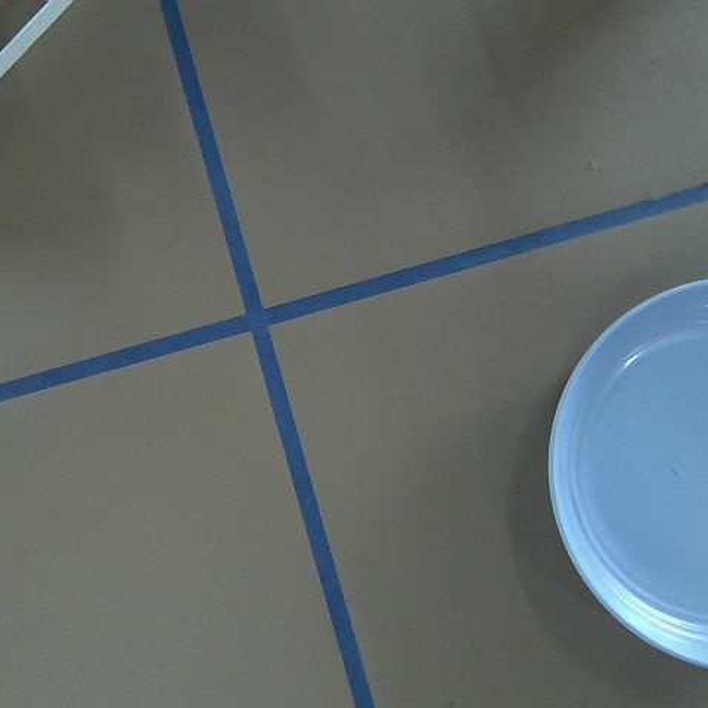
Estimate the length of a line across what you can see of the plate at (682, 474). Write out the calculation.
Physical size ≈ 18.0 cm
Edge pixels: (658, 295), (658, 648)
Size in the image = 648 − 295 = 353 px
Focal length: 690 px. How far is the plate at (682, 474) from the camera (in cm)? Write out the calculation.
Distance from the camera = focal length × physical size / size in the image = 690 × 18.0 / 353 = 35.2 cm
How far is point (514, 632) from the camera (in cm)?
36.5
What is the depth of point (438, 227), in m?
0.380
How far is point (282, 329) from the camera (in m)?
0.378
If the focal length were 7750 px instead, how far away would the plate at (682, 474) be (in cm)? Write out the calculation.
Distance from the camera = focal length × physical size / size in the image = 7750 × 18.0 / 353 = 395.2 cm
